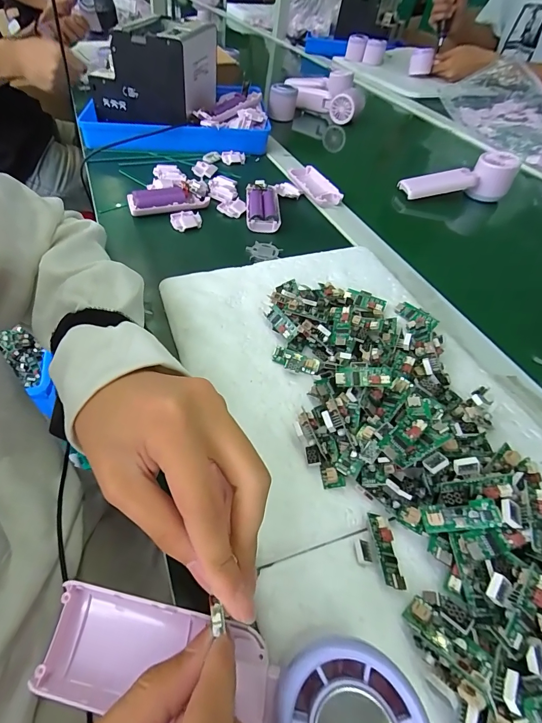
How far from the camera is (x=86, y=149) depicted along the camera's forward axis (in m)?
0.546

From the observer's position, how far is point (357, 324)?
32.2 cm

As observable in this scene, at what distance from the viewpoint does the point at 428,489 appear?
253 mm

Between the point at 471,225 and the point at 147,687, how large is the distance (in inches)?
26.32

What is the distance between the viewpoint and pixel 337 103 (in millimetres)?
713

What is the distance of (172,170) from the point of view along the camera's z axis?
50.6 centimetres

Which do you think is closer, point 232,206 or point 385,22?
point 232,206

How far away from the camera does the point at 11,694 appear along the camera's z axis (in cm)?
23.4

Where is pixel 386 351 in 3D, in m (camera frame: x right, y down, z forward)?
(0.092, -0.011, 0.315)

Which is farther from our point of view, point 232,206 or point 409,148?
point 409,148

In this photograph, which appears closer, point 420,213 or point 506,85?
point 420,213

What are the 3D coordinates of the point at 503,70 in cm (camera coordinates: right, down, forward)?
(45.9, -59.1, 75.4)

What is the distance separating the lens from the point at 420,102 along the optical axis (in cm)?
88.6

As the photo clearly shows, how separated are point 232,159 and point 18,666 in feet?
2.091

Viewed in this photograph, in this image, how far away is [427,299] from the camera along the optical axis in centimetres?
41.1

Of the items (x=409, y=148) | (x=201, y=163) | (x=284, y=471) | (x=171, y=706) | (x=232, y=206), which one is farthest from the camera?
(x=409, y=148)

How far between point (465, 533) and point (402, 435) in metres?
0.059

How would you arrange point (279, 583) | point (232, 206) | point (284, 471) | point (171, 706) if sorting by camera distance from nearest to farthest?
point (171, 706) < point (279, 583) < point (284, 471) < point (232, 206)

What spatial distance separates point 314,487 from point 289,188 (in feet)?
1.415

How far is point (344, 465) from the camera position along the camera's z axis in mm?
253

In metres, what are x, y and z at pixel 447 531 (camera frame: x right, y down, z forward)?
(0.099, 0.096, 0.232)

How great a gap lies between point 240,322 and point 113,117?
1.675 ft

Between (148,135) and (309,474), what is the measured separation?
22.49 inches
